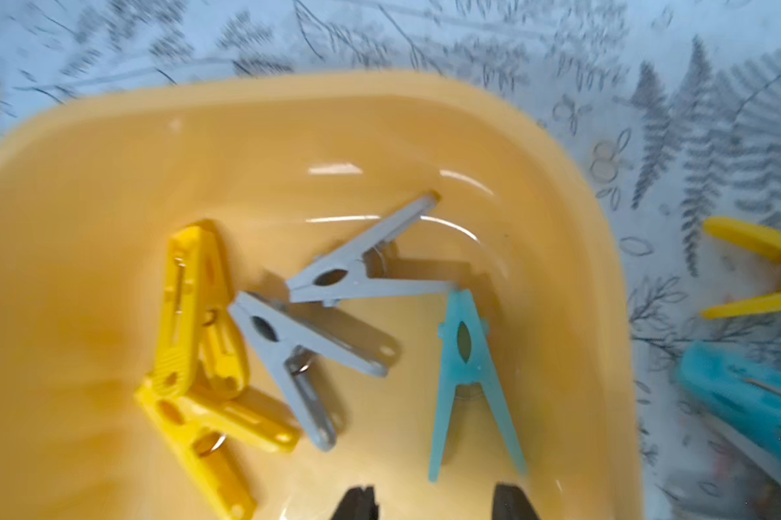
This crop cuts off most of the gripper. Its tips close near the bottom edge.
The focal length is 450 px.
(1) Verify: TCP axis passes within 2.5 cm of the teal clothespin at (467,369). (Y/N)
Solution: Y.
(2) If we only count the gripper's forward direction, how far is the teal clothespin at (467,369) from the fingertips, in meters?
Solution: 0.051 m.
